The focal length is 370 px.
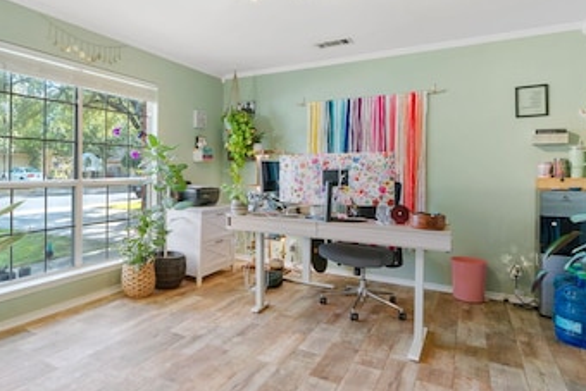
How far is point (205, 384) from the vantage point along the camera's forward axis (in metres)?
2.11

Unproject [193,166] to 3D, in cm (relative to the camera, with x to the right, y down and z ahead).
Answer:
(-128, -38, 443)

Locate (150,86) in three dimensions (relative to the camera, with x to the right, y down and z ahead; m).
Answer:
(-1.57, -1.19, 3.72)

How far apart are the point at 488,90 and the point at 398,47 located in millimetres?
928

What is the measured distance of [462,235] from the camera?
410cm

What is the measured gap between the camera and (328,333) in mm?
2920

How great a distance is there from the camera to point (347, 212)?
311 centimetres

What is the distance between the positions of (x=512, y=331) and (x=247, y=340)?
198cm

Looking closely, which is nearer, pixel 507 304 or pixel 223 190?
pixel 507 304

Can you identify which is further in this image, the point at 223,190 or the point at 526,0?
the point at 223,190

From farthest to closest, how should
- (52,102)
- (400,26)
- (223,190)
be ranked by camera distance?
(223,190), (400,26), (52,102)

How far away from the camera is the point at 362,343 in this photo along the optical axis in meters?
2.81

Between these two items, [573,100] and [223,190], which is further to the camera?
[223,190]

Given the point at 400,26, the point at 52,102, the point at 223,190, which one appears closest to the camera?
the point at 52,102

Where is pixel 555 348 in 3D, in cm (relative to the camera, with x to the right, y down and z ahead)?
(166, 99, 301)

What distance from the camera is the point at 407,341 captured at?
291 cm

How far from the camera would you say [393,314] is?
342cm

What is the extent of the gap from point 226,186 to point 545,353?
2964mm

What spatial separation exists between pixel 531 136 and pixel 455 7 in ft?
4.73

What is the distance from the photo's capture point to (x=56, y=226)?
292 cm

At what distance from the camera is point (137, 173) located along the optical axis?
3.70 m

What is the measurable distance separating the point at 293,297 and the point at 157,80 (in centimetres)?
265

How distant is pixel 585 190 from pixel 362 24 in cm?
222
